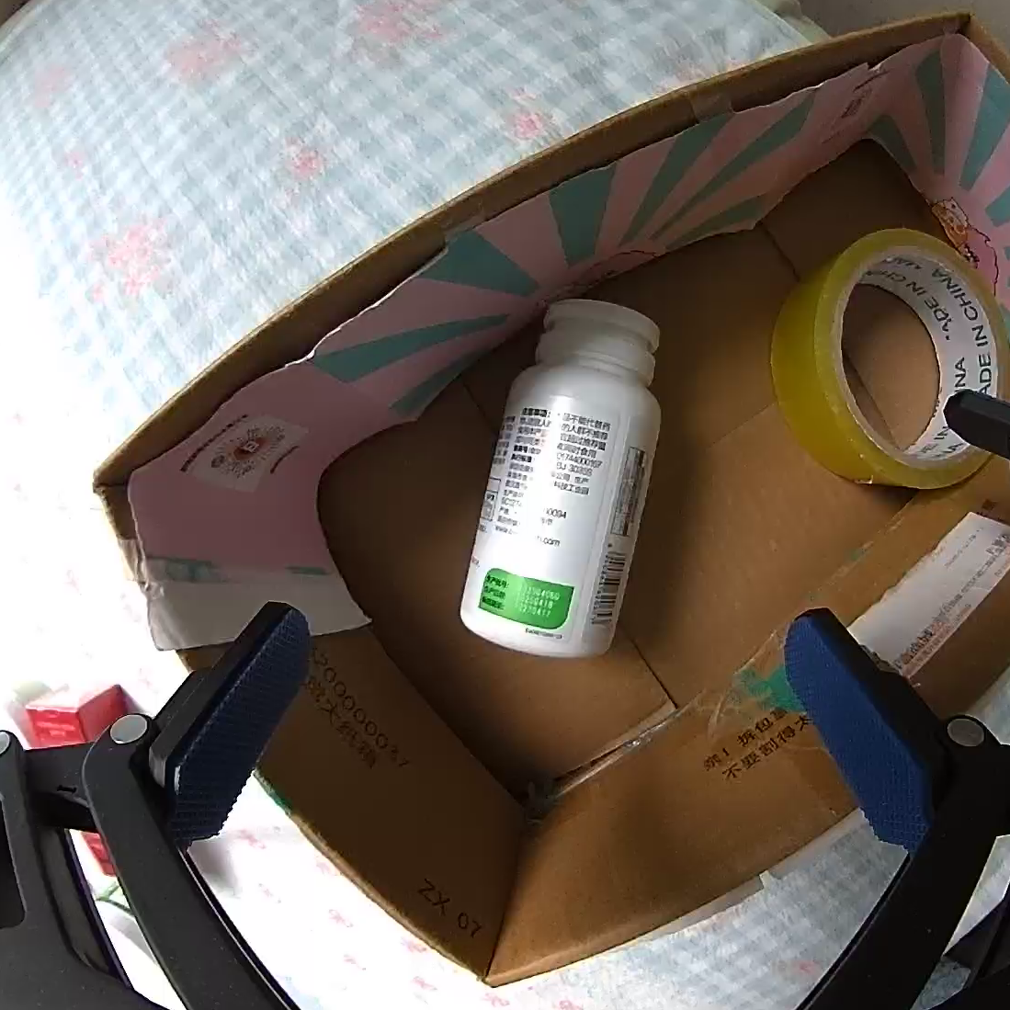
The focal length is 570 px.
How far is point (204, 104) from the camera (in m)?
0.205
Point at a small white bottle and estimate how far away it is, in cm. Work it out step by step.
Pixel: (583, 420)
Edge pixels: (530, 653), (607, 303)
Size in pixels = √((607 − 530)² + (653 − 303)²) = 358 px
Physical size ≈ 10.5 cm
Depth = focal length × physical size ÷ size in pixels = 570 × 10.5 ÷ 358 = 16.7 cm
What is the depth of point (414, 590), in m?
0.198
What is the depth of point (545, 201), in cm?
12.1
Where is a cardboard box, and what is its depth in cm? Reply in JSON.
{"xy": [414, 747], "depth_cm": 16.3}
